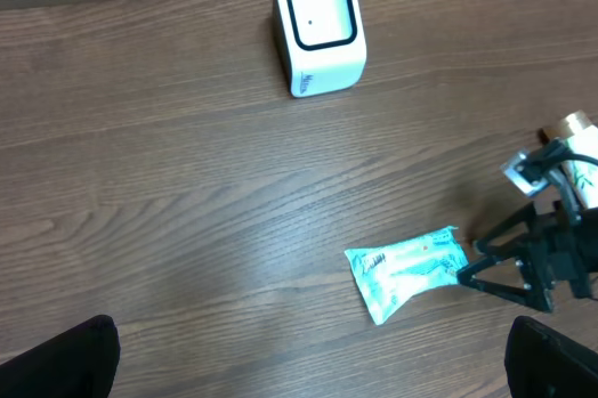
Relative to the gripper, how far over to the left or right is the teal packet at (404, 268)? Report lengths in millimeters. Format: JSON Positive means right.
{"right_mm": 114}
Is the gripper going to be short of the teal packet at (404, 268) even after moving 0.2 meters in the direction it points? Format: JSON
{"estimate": true}
